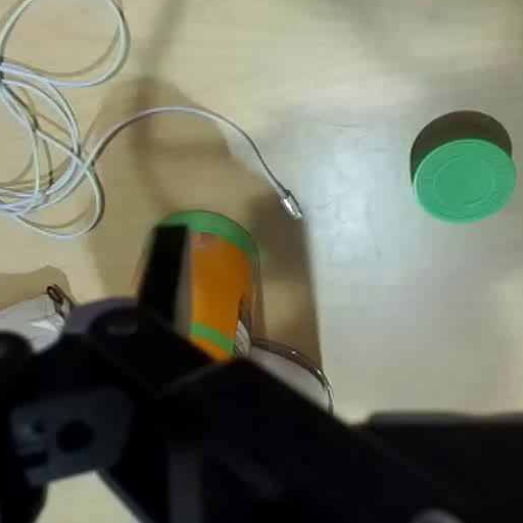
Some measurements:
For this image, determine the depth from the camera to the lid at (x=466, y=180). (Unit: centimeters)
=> 51.6 centimeters
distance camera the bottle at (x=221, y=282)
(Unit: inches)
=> 19.8 inches
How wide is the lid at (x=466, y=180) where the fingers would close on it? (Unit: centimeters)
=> 6.9 centimeters
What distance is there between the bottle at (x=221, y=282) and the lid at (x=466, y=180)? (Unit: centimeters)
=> 18.2 centimeters
